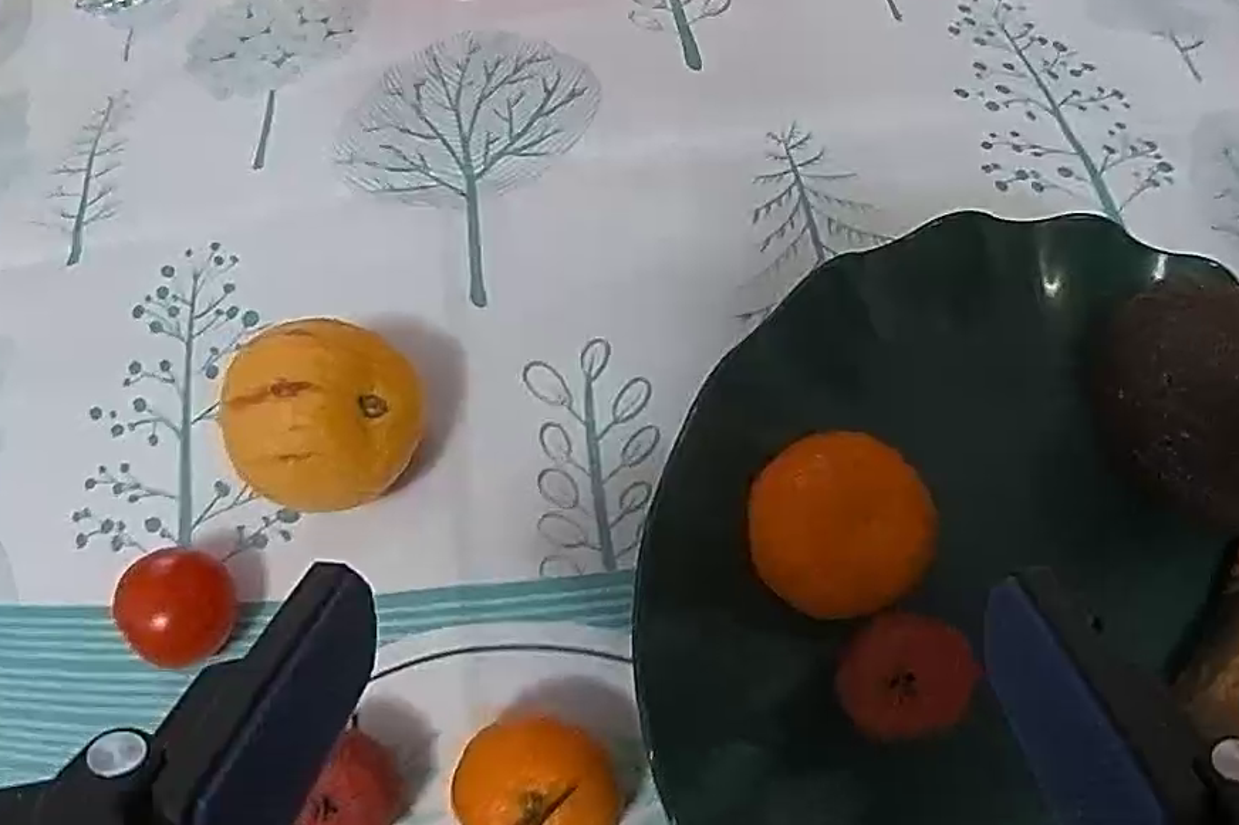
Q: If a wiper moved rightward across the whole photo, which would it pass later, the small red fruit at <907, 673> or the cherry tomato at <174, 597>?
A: the small red fruit
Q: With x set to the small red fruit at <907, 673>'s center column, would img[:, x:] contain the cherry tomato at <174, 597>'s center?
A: no
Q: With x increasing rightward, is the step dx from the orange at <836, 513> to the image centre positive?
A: no
